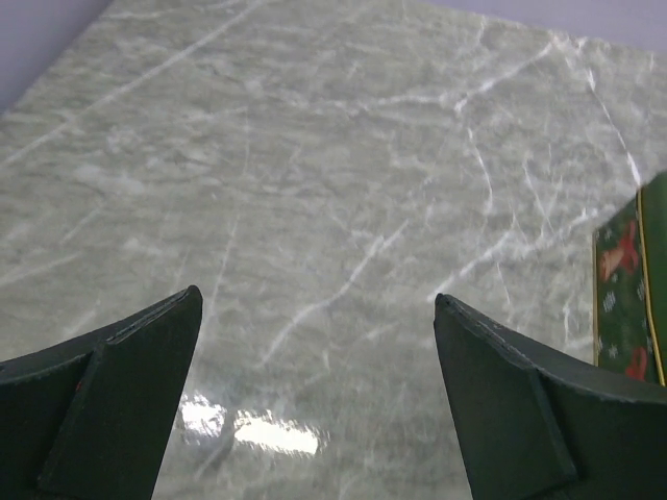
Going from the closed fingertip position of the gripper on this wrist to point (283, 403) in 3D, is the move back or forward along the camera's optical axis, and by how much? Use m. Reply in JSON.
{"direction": "forward", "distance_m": 0.053}

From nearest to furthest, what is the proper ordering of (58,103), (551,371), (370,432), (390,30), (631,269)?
(551,371), (370,432), (631,269), (58,103), (390,30)

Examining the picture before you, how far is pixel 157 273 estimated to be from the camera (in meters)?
0.23

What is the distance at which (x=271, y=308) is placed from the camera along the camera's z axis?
22.8 cm

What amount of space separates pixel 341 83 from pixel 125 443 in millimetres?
308

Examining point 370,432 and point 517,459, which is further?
point 370,432

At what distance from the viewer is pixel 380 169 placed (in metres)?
0.29

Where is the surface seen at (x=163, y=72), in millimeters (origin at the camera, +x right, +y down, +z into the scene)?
(-135, -144, 323)

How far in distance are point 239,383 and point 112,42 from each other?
30.7 centimetres

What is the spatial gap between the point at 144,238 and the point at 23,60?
199 mm

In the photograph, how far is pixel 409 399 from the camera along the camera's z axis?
20.9 centimetres

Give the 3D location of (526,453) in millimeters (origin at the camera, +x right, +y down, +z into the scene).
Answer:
(38, 39, 79)

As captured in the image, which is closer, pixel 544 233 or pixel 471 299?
pixel 471 299

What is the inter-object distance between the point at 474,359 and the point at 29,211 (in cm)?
26.7

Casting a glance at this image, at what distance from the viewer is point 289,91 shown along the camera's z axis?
32.5 centimetres

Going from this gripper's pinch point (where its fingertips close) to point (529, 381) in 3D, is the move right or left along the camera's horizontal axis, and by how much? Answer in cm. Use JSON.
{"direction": "right", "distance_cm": 4.4}

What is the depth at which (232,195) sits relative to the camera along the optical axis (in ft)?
0.87

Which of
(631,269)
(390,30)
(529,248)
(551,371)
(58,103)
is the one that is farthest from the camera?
(390,30)

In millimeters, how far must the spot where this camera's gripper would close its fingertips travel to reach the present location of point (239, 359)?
84

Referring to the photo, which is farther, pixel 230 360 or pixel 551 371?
pixel 230 360

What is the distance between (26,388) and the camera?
65 millimetres

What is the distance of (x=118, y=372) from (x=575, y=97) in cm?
40.9

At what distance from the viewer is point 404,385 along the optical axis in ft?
0.70

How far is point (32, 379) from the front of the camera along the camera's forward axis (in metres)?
0.07

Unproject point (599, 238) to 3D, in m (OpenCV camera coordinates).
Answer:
(0.179, -0.010, 0.270)

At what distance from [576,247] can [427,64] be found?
20.4 centimetres

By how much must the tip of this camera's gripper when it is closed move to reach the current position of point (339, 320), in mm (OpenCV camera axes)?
(10, 20, 79)
